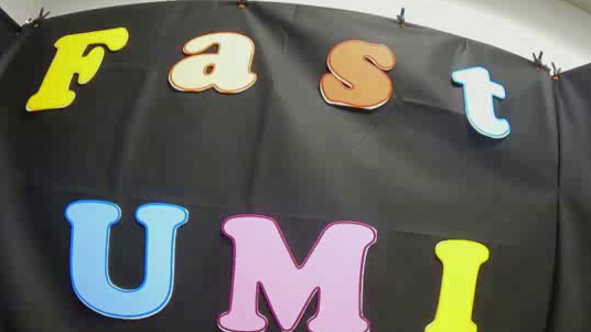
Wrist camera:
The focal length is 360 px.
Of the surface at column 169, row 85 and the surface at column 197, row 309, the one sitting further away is the surface at column 169, row 85.
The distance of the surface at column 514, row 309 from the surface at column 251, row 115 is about 946 millimeters.
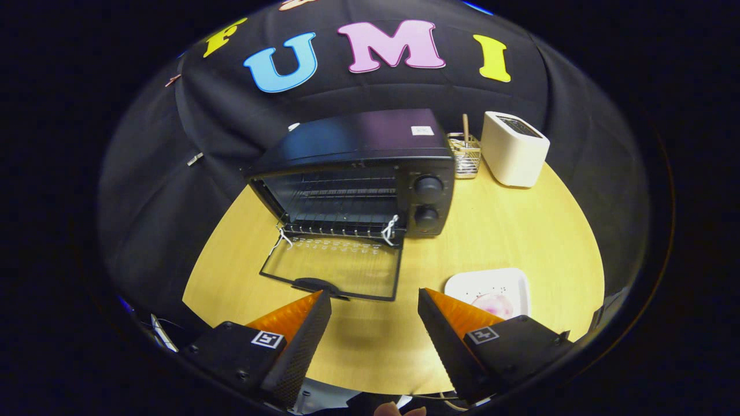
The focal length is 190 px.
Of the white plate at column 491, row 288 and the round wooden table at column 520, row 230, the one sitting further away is the round wooden table.
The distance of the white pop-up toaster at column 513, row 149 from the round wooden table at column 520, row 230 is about 205 millimeters.
